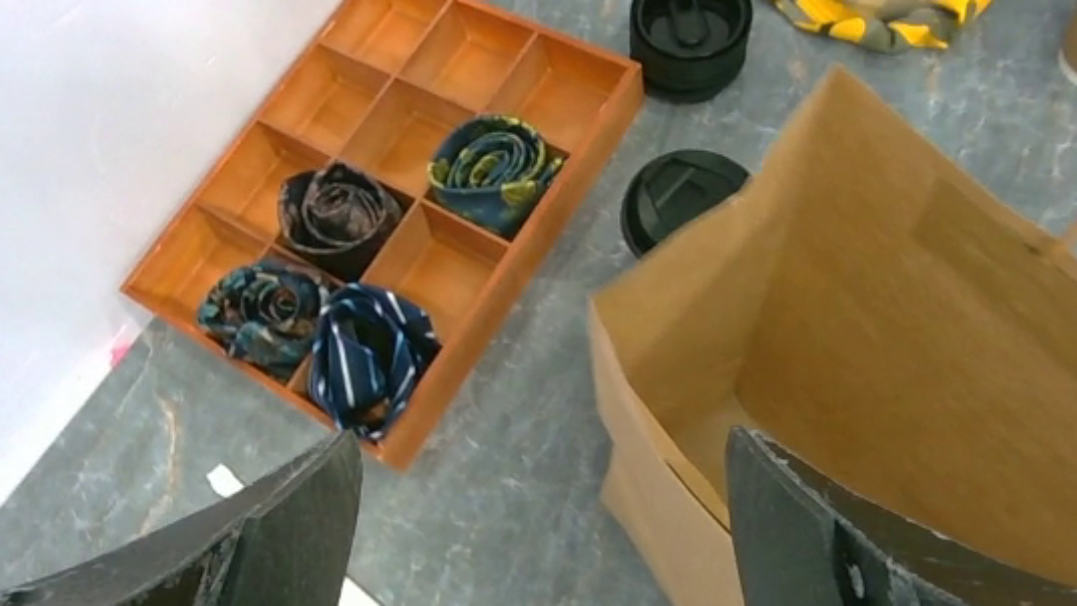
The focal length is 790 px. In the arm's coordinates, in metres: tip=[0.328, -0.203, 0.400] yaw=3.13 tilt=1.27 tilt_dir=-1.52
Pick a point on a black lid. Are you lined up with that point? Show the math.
Black lid: pixel (682, 183)
Where the gripper would land, going straight down: (665, 603)
Error right in the image ≈ 0.031 m
Error up in the image ≈ 0.236 m
Image right, in the arm's axes = (cos(yaw), sin(yaw)) = (cos(3.13), sin(3.13)) = (-1.000, 0.012)
Image up, in the arm's axes = (-sin(yaw), cos(yaw)) = (-0.012, -1.000)
Move = error right × image right + error up × image up = 0.031 × (-1.000, 0.012) + 0.236 × (-0.012, -1.000) = (-0.034, -0.236) m
Target = tip + move = (0.328, -0.203) + (-0.034, -0.236) = (0.294, -0.439) m
Distance to move = √((-0.034)² + (-0.236)²) = 0.238 m
Lined up (within 0.02 m)? 0.238 ≥ 0.02, so no
